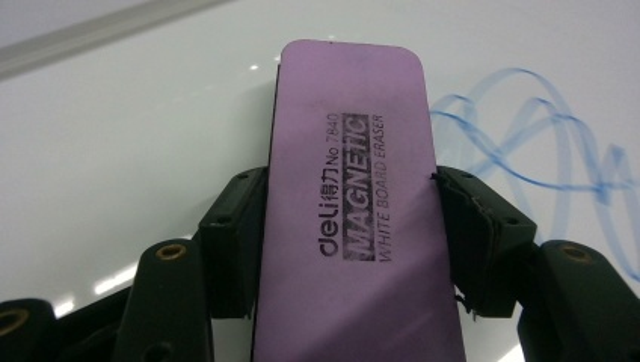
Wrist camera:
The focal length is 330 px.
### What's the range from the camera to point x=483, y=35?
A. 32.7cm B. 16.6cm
B.

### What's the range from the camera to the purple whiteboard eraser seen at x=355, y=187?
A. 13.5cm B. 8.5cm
B.

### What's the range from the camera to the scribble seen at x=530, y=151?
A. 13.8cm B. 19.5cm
A.

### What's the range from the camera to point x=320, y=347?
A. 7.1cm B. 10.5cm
A.

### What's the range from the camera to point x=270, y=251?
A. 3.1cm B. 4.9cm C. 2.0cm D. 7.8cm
D.

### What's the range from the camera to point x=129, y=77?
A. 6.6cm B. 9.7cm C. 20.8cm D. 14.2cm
D.

